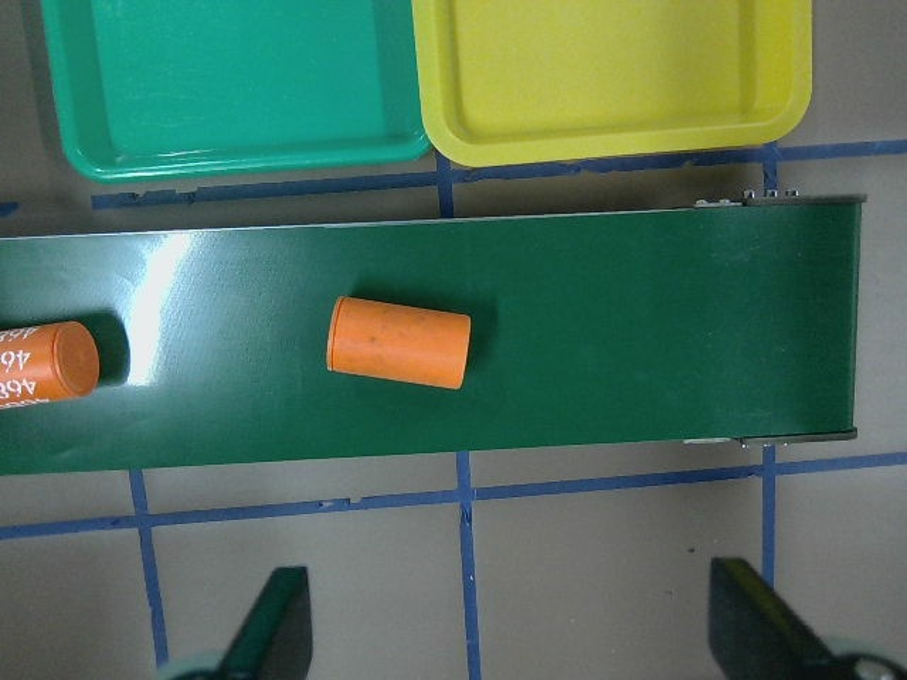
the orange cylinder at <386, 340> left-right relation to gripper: left
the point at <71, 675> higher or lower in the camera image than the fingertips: lower
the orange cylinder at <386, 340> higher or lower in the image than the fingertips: higher
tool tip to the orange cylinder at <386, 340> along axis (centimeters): 23
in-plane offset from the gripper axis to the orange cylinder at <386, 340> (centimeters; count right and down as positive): [-5, -3]
